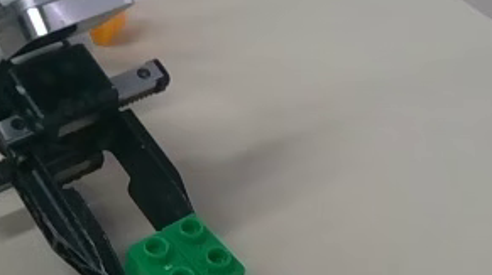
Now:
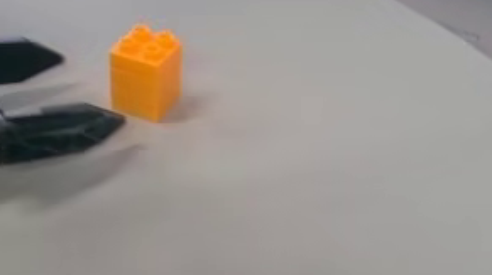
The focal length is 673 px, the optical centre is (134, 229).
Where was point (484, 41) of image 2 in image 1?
out of view
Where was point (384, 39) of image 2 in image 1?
out of view
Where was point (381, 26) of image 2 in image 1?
out of view
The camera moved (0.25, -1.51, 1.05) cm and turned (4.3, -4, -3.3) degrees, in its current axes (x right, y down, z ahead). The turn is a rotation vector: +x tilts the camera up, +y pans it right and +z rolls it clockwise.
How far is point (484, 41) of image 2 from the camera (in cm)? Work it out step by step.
Match in image 1: out of view, so can't triangulate
Depth by eye ≈ 44.2 cm
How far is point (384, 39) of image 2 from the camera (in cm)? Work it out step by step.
Match in image 1: out of view, so can't triangulate
Depth by eye ≈ 44.2 cm
